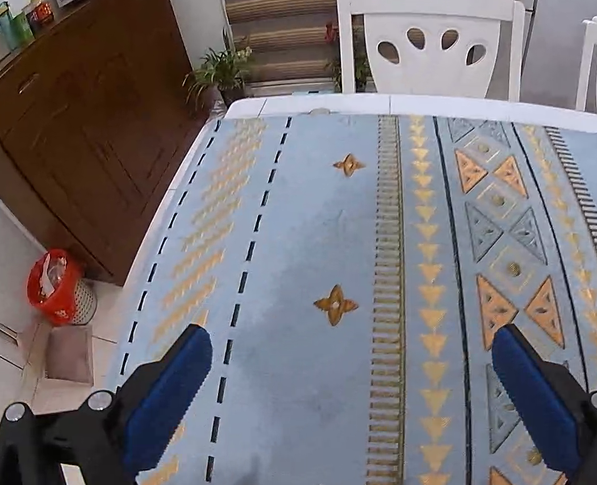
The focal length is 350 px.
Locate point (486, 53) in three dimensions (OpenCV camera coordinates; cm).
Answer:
(35.6, -37.3, 54.1)

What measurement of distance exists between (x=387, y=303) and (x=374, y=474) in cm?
16.7

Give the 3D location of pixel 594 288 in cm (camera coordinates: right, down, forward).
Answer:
(32.6, 5.6, 28.6)

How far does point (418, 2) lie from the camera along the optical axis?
50.1cm

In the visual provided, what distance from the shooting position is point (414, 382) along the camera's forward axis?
0.285 meters

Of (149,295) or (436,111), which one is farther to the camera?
(436,111)

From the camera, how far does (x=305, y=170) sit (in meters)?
0.463

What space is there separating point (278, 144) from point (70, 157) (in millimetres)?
962

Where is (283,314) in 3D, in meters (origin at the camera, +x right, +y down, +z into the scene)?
(-0.016, 0.073, 0.349)

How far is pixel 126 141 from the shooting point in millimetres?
1320

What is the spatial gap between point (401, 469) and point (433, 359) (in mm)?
107

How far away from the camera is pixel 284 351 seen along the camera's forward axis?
32.6 centimetres

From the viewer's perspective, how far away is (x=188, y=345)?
102mm

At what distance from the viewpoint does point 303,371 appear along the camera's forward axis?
312 millimetres

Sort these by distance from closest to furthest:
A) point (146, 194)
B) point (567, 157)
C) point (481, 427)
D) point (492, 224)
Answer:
point (481, 427)
point (492, 224)
point (567, 157)
point (146, 194)

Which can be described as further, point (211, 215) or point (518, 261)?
point (211, 215)

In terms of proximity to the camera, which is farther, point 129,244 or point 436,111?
point 129,244

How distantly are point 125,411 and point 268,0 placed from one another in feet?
6.190

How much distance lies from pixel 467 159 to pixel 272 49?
1624mm

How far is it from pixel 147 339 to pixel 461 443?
0.333 metres

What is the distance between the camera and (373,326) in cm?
32.5

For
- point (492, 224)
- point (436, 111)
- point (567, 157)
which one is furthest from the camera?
point (436, 111)

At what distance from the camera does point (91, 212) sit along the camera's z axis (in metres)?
1.175
